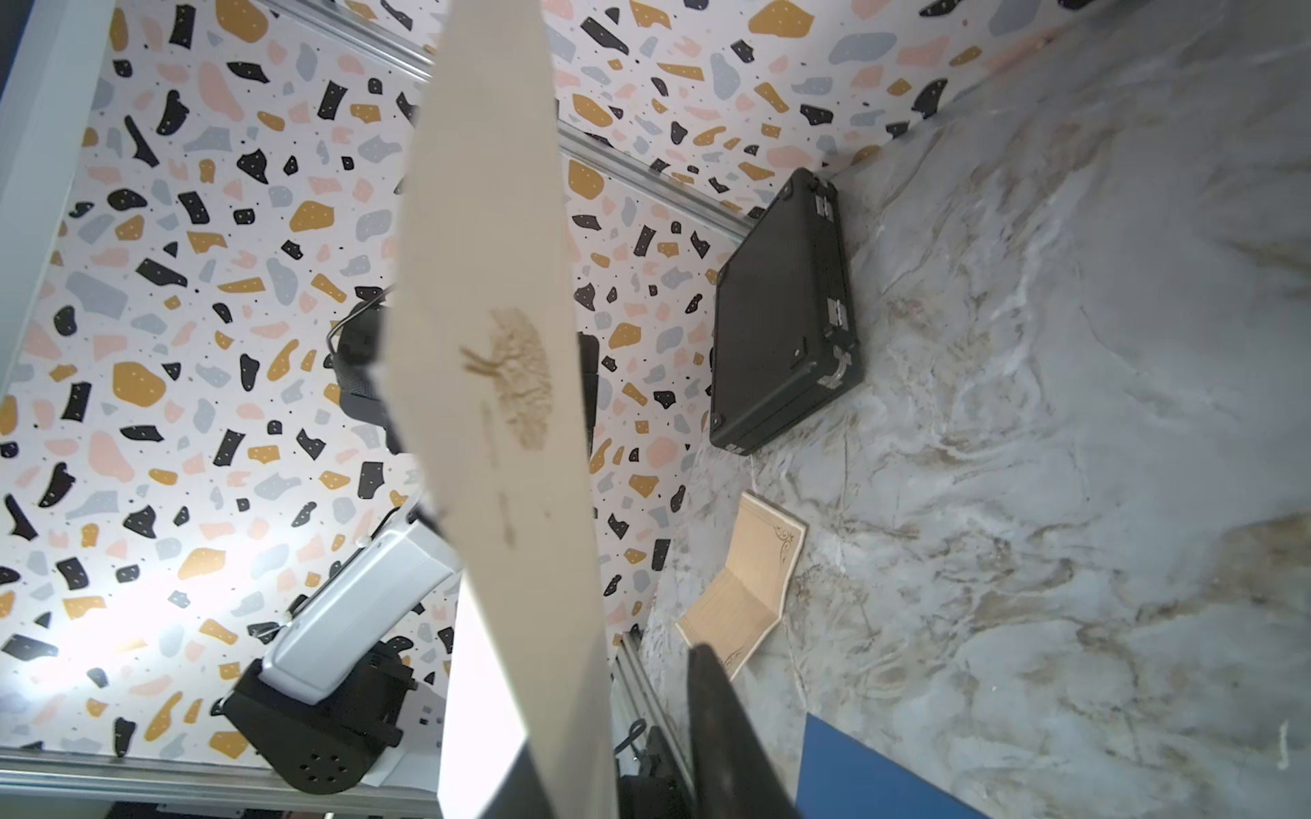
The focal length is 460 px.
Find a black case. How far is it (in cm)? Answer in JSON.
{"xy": [785, 362], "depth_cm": 47.9}
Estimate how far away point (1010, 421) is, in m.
0.32
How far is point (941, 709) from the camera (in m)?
0.30
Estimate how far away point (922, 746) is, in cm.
30.7
